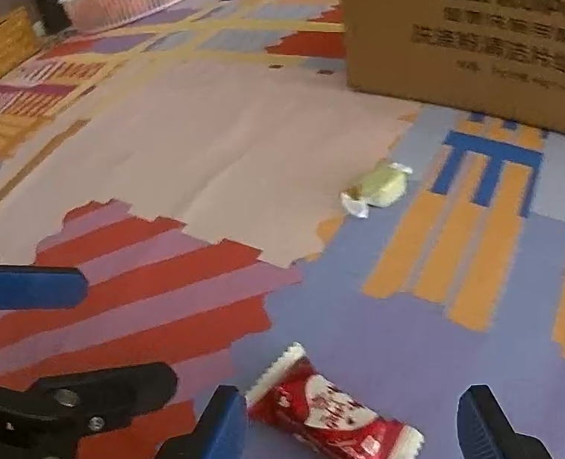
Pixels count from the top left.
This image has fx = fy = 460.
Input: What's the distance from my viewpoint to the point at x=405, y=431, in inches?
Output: 5.7in
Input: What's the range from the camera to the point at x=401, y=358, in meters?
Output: 0.172m
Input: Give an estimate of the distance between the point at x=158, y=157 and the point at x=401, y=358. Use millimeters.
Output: 226mm
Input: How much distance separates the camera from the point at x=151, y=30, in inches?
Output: 22.8in
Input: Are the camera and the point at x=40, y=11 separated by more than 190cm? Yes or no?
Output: No
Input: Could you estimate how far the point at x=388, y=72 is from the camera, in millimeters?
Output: 300mm
